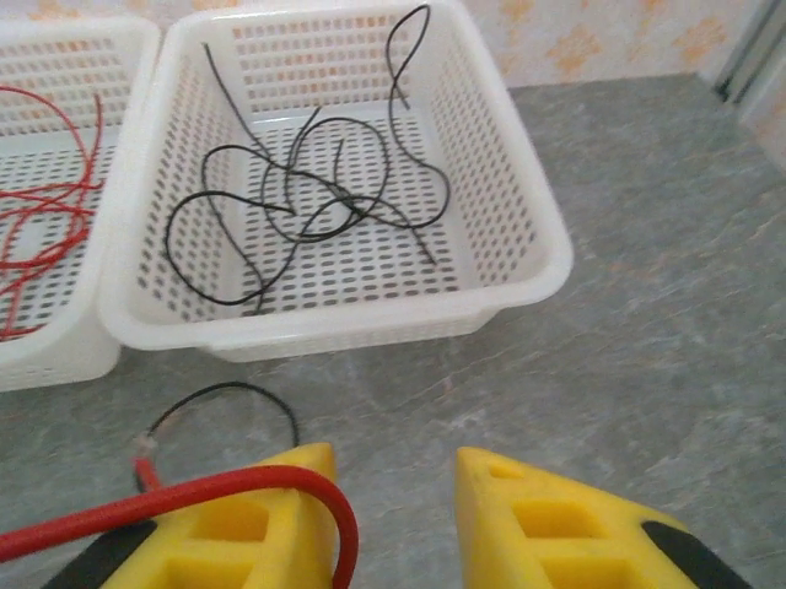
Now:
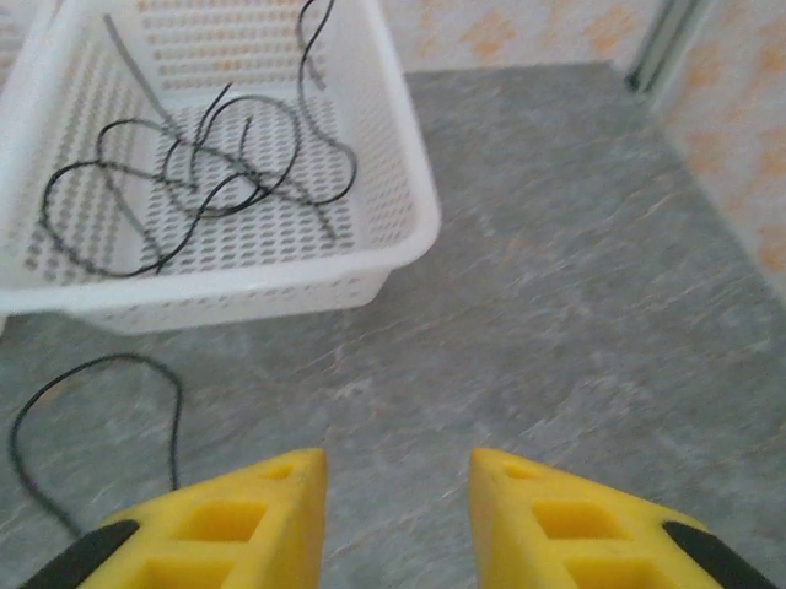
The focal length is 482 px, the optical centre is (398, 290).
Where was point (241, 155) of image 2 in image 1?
[332, 177]
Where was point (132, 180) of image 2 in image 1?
[229, 204]
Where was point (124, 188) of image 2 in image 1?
[224, 212]
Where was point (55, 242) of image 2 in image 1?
[174, 272]
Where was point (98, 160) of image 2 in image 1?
[205, 187]
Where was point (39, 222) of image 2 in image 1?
[163, 253]
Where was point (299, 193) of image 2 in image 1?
[393, 215]
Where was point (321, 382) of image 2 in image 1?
[433, 413]
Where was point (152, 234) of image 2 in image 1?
[252, 259]
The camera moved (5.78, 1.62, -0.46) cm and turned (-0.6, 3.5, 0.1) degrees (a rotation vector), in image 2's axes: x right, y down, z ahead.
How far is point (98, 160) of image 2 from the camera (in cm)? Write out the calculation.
In image 1: (205, 187)
Lens distortion: small
With the camera's turn undone = (205, 187) rotated by (0.6, -3.5, -0.1) degrees = (169, 179)
Disparity in x = 169 - 98 = 71 px
Pixels from centre = 169 - 398 = -229 px
Depth = (focal length * move right - pixels from centre * move ahead) / disparity = (482 * 5.78 - (-229) * (-0.46)) / 71 = (2785.96 - 105.34) / 71 = 2680.62 / 71 = 37.8 cm
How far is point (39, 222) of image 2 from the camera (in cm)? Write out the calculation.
In image 1: (163, 253)
Lens distortion: small
With the camera's turn undone = (163, 253) rotated by (0.6, -3.5, -0.1) degrees = (125, 247)
Disparity in x = 125 - 39 = 86 px
Pixels from centre = 125 - 398 = -273 px
Depth = (focal length * move right - pixels from centre * move ahead) / disparity = (482 * 5.78 - (-273) * (-0.46)) / 86 = (2785.96 - 125.58) / 86 = 2660.38 / 86 = 30.9 cm
